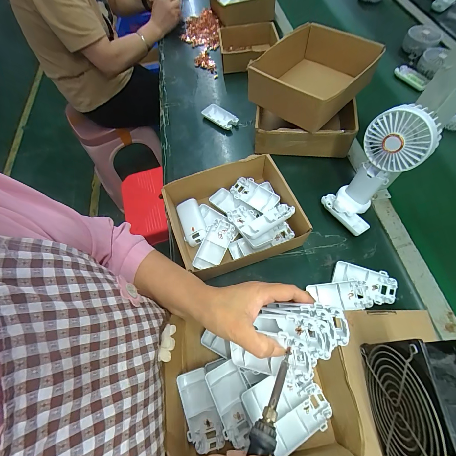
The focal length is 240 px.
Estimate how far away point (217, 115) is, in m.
0.59
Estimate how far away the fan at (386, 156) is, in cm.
38.2
